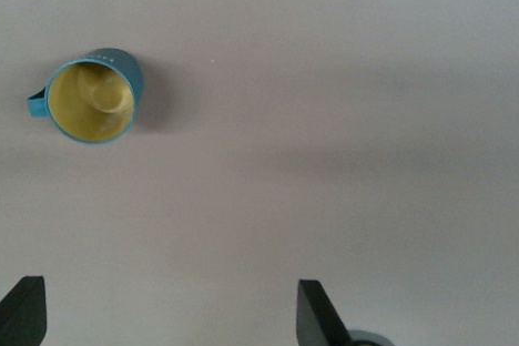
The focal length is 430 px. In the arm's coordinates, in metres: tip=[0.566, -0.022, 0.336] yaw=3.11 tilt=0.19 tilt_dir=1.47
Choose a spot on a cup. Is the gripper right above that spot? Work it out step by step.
Cup: pixel (91, 97)
Spot straight below the gripper: (194, 96)
Offset right in the picture: about -0.118 m
Offset up in the picture: about 0.000 m
Picture right, in the arm's axes = (cos(yaw), sin(yaw)) = (cos(3.11), sin(3.11)) = (-1.000, 0.032)
Picture up, in the arm's axes = (-sin(yaw), cos(yaw)) = (-0.032, -1.000)
Move = offset right * picture right + offset up * picture up = -0.118 * (-1.000, 0.032) + 0.000 * (-0.032, -1.000) = (0.118, -0.004) m
Target = tip + move = (0.566, -0.022) + (0.118, -0.004) = (0.684, -0.026) m
Distance to move = sqrt(0.118^2 + (-0.004)^2) = 0.118 m
Lined up (within 0.02 m)? 0.118 >= 0.02, so no
